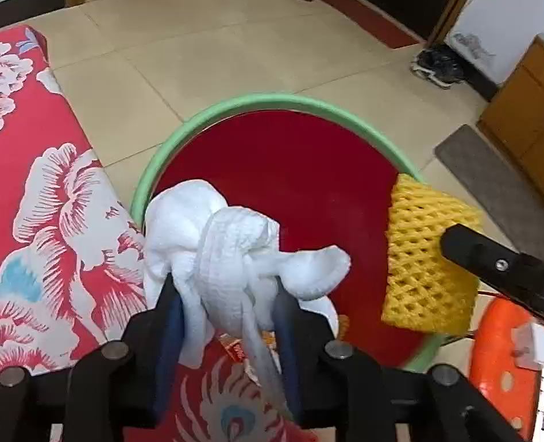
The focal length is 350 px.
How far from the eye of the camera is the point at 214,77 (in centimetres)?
114.0

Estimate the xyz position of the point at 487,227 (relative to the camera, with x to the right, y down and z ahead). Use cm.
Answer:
(80.3, 3.7, 113.9)

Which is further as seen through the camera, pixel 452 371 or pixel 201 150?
pixel 201 150

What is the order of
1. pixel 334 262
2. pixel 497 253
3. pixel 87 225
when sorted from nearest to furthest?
pixel 334 262, pixel 497 253, pixel 87 225

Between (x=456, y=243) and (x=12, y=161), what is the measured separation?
25.4cm

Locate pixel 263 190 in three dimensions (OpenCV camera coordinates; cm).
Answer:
(-0.8, -3.2, 37.1)

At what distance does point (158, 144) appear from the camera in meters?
0.915

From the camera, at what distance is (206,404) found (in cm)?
13.9

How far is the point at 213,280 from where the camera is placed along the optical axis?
103 mm

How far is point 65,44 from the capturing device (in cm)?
103.8

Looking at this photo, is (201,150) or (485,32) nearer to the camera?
(201,150)

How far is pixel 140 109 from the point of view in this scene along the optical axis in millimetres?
965

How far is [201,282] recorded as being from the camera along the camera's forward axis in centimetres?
10.4

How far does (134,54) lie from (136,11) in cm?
36.8

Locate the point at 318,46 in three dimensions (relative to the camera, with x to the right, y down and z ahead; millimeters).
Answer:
(230, -795, 1480)

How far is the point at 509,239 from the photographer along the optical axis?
1.152 meters

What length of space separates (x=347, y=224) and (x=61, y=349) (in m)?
0.303

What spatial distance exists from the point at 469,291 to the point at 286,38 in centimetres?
153.3

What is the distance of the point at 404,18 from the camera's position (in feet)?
6.677

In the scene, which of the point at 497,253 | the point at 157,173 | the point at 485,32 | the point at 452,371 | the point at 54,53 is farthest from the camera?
the point at 485,32

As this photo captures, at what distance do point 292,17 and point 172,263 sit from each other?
5.981 feet

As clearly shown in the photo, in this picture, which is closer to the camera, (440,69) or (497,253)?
(497,253)

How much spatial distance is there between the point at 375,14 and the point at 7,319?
2.509 metres
